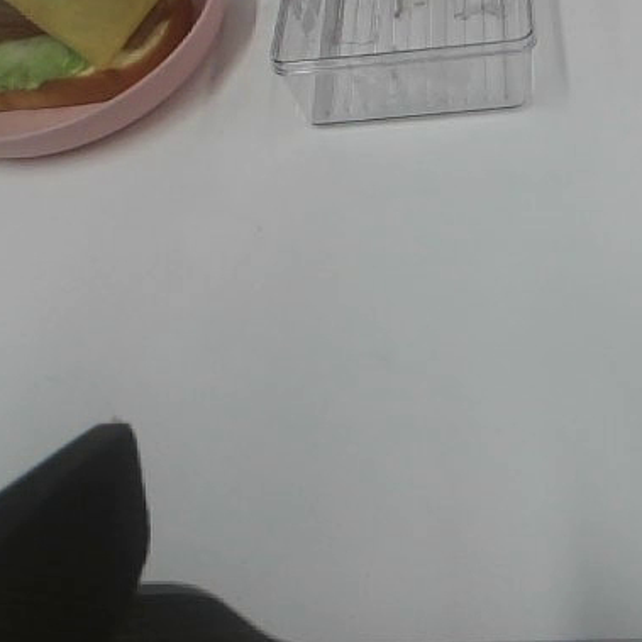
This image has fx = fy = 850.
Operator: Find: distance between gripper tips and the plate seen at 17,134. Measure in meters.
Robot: ~0.396 m.
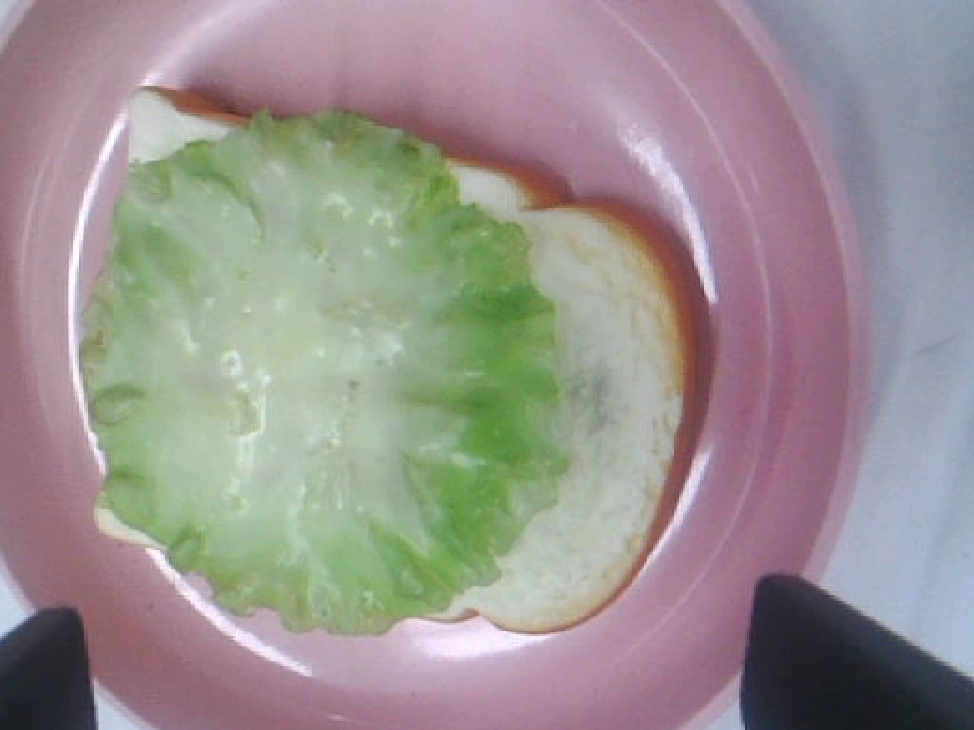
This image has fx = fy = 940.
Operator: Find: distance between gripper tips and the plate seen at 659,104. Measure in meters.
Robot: ~0.133 m.
